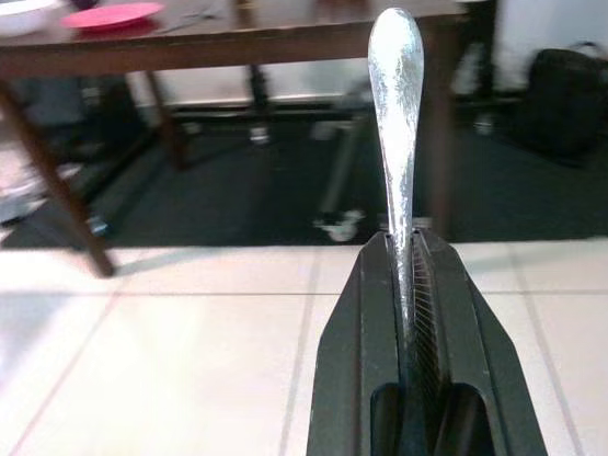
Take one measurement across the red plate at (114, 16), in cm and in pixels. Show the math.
Real size ≈ 19.3 cm
Opposite edges: (63, 24), (160, 10)
Size in the image = √((160 − 63)² + (24 − 10)²) = 98 px
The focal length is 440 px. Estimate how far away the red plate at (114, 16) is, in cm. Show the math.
Depth = focal length × real size / size in the image = 440 × 19.3 / 98 = 86.7 cm
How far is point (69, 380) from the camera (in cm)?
94.2
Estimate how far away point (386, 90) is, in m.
0.11
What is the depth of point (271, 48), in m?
0.78
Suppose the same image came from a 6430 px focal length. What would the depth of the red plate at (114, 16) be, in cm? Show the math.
Depth = focal length × real size / size in the image = 6430 × 19.3 / 98 = 1266.3 cm
